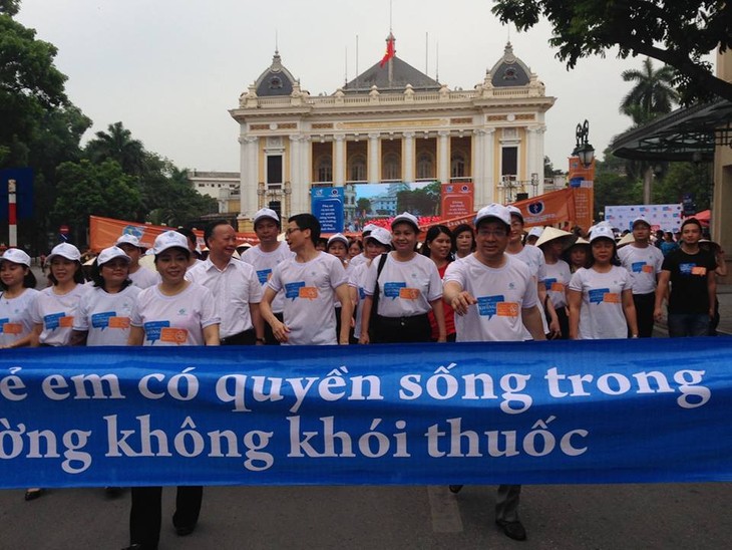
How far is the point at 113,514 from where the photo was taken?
4.37 meters

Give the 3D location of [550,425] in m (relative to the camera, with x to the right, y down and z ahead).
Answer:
(0.83, 0.67, 3.31)

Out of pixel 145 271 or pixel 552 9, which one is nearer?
pixel 145 271

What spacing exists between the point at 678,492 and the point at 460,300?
213 centimetres

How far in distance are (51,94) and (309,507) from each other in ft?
79.3

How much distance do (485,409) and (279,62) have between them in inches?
3023

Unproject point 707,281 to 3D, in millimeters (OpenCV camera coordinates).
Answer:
(3192, 61, 6902)

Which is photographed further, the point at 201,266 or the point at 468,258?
the point at 201,266

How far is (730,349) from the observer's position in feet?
11.1

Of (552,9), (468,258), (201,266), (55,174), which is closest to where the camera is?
(468,258)

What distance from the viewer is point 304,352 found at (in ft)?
11.3

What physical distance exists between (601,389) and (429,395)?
0.77 meters

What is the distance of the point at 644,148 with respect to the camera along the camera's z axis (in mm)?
18609

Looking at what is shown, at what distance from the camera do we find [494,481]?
131 inches

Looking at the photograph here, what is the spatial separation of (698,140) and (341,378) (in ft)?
55.8

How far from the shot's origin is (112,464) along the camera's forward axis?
338 centimetres

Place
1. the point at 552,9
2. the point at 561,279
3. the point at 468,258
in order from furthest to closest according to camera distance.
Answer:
the point at 552,9 → the point at 561,279 → the point at 468,258

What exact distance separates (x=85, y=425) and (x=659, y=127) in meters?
15.0

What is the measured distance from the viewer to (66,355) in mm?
3453

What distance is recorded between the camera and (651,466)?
3279mm

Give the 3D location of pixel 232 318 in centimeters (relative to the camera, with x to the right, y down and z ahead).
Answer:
(-95, 31, 524)

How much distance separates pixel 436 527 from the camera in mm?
4027
